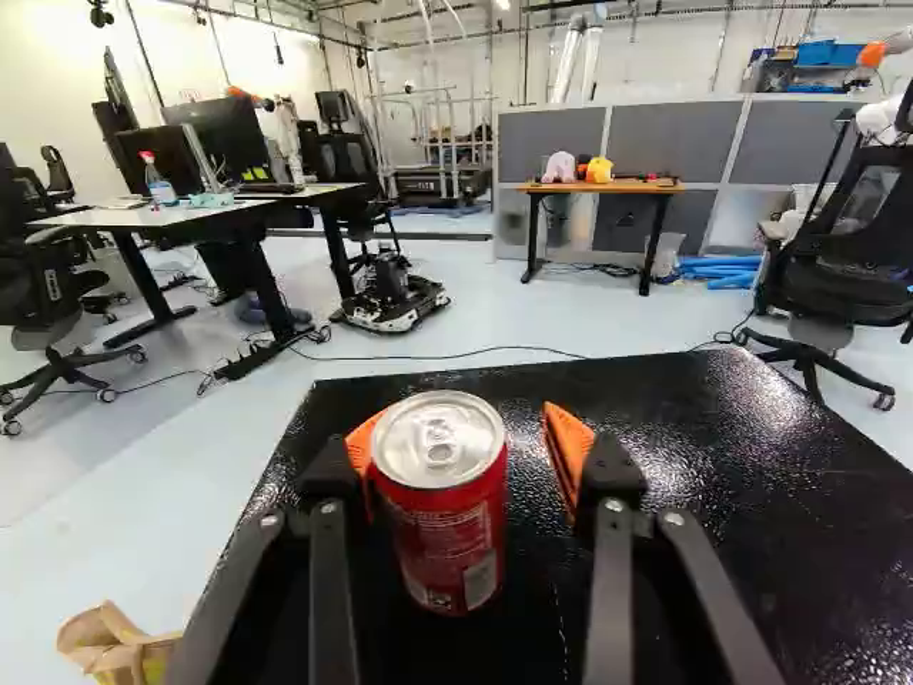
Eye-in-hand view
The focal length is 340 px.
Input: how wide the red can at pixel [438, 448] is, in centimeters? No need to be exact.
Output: My estimate is 5 centimeters.
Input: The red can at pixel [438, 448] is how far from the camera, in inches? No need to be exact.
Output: It's 6 inches away.
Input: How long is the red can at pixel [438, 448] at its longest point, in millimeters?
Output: Roughly 116 millimeters.
